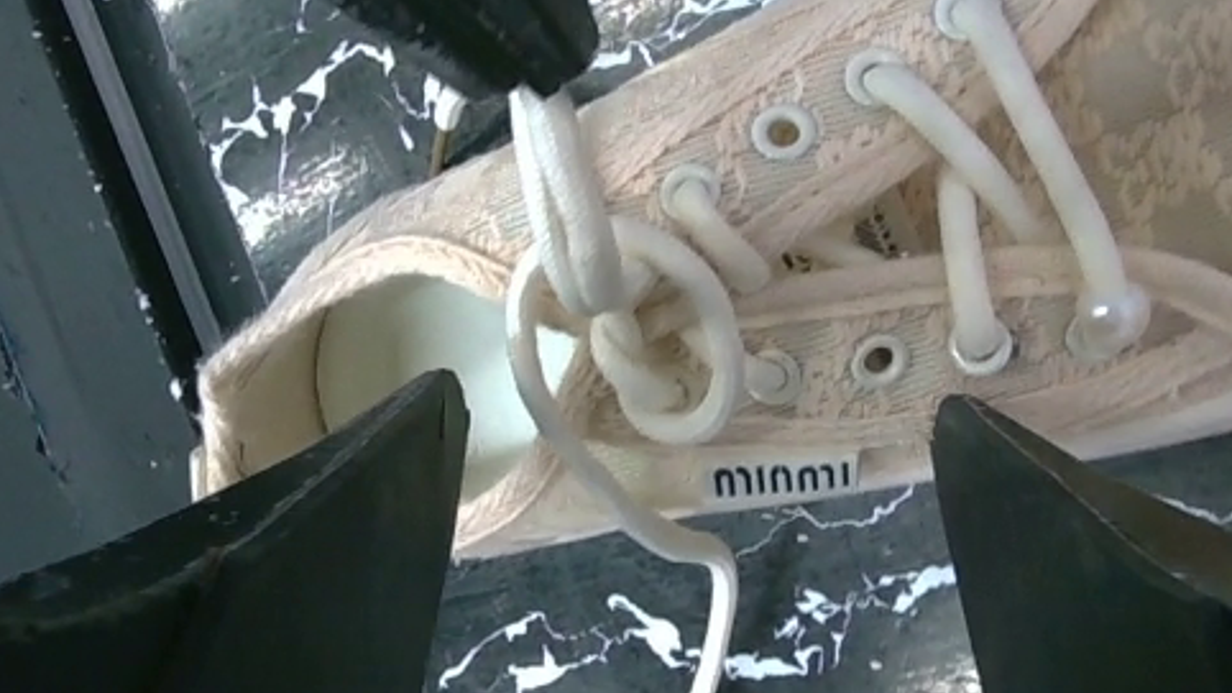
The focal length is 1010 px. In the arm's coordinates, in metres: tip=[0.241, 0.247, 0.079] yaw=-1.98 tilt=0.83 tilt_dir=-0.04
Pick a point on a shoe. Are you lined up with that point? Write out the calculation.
Shoe: at (1197, 44)
Spot straight below the gripper: (688, 417)
Offset right in the picture: about 0.069 m
Offset up in the picture: about 0.054 m
Picture right, in the arm's axes = (cos(yaw), sin(yaw)) = (cos(-1.98), sin(-1.98)) = (-0.398, -0.917)
Picture up, in the arm's axes = (-sin(yaw), cos(yaw)) = (0.917, -0.398)
Move = offset right * picture right + offset up * picture up = 0.069 * (-0.398, -0.917) + 0.054 * (0.917, -0.398) = (0.022, -0.085) m
Goal = tip + move = (0.241, 0.247) + (0.022, -0.085) = (0.263, 0.162) m
Length of the move = sqrt(0.022^2 + (-0.085)^2) = 0.088 m
Lined up (within 0.02 m)? 0.088 >= 0.02, so no
